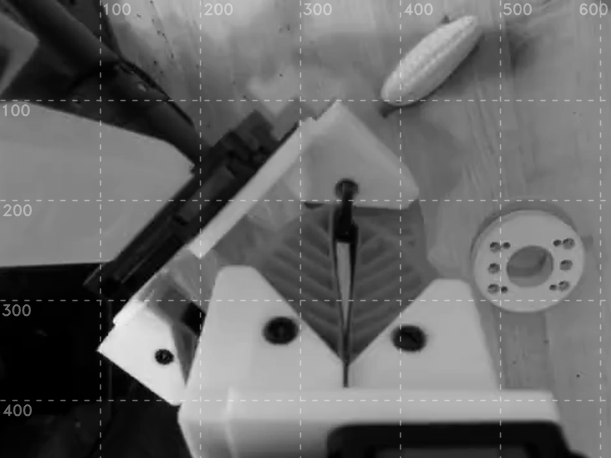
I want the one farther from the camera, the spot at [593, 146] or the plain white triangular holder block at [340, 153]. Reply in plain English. The spot at [593, 146] is the more distant one.
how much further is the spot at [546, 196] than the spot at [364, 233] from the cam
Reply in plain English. It's 20.5 cm deeper.
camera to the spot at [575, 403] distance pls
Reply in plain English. Close to 43.5 cm.
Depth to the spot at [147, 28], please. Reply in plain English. The spot at [147, 28] sits about 36.4 cm away.
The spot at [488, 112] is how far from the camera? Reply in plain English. 35.4 cm or so.
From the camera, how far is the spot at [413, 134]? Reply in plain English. It's 36.7 cm away.
